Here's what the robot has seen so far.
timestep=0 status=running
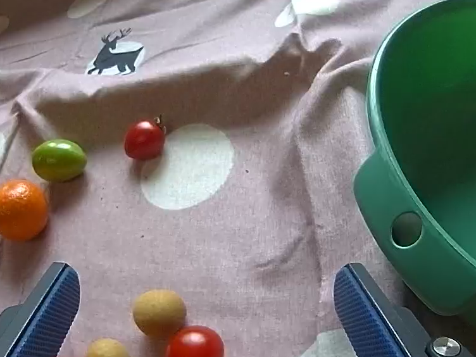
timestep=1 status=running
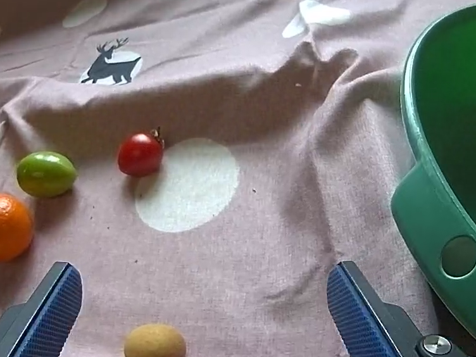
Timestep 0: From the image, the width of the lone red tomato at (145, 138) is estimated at 30 mm.
